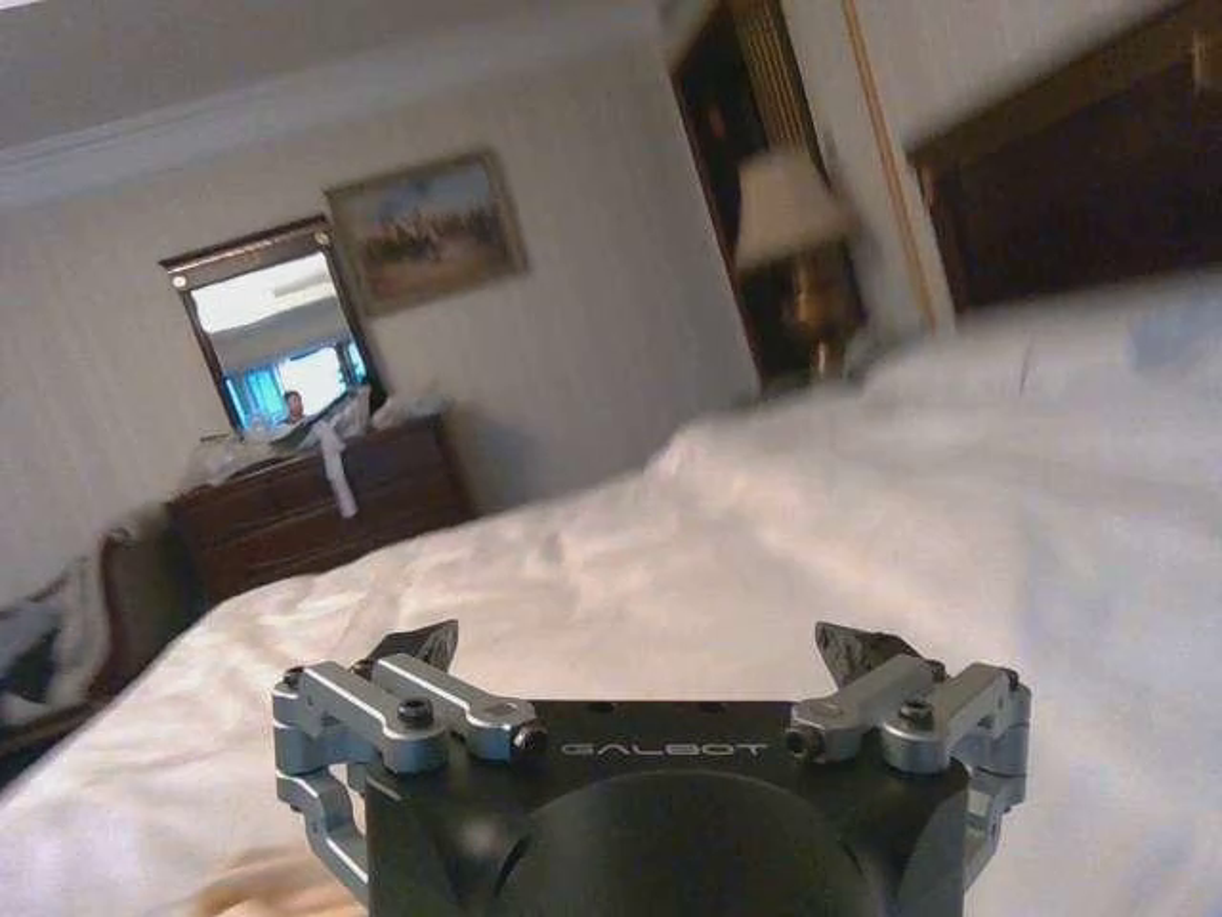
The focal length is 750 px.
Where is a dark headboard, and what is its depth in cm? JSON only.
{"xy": [1070, 180], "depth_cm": 160.3}
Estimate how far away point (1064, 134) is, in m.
1.576
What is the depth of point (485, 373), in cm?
364.0
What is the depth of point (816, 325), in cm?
249.2
